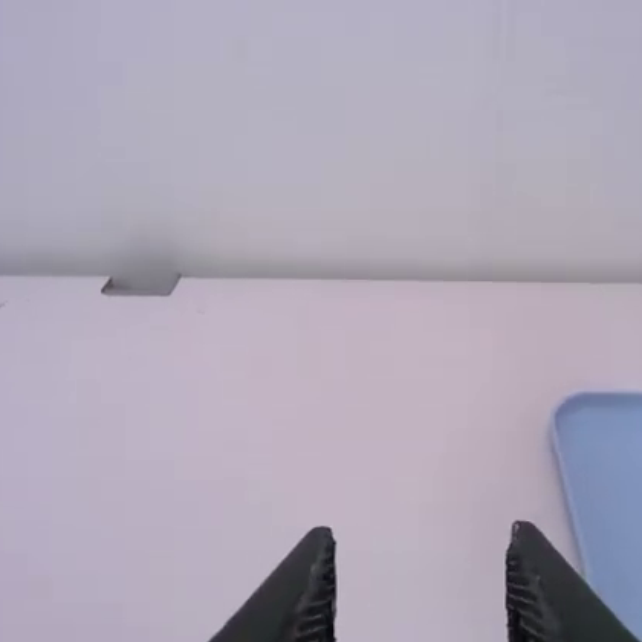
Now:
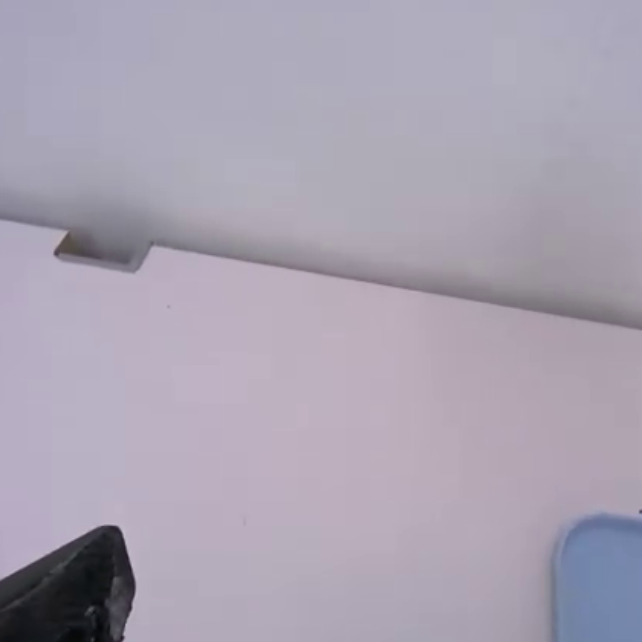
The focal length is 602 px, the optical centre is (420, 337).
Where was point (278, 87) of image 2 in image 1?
[271, 123]
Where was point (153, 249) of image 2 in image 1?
[182, 280]
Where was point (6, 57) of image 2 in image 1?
[65, 137]
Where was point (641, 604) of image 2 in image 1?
[632, 452]
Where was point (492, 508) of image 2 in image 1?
[492, 406]
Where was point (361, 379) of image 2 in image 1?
[366, 339]
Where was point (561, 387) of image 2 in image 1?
[536, 325]
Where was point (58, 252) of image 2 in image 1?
[104, 290]
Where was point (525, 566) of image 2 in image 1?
[526, 440]
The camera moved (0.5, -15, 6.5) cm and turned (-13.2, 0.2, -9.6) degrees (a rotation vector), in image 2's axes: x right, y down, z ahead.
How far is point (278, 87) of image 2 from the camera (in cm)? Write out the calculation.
Same point in image 1: (271, 123)
Lens distortion: small
Without the rotation = (271, 123) rotated by (13.2, -0.2, 9.6) degrees = (305, -77)
Shift in y = -77 − 87 = -164 px
Pixels from centre = -77 − 337 = -414 px
Depth = (focal length × move down − pixels from centre × move ahead) ÷ shift = (602 × (-15) − (-414) × 6.5) ÷ (-164) = (-9030 − (-2691)) ÷ (-164) = -6339 ÷ (-164) = 38.7 cm
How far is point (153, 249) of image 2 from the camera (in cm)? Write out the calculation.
Same point in image 1: (182, 280)
Lens distortion: small
Without the rotation = (182, 280) rotated by (13.2, -0.2, 9.6) degrees = (191, 92)
Shift in y = 92 − 249 = -157 px
Pixels from centre = 92 − 337 = -245 px
Depth = (focal length × move down − pixels from centre × move ahead) ÷ shift = (602 × (-15) − (-245) × 6.5) ÷ (-157) = (-9030 − (-1592.5)) ÷ (-157) = -7437.5 ÷ (-157) = 47.4 cm
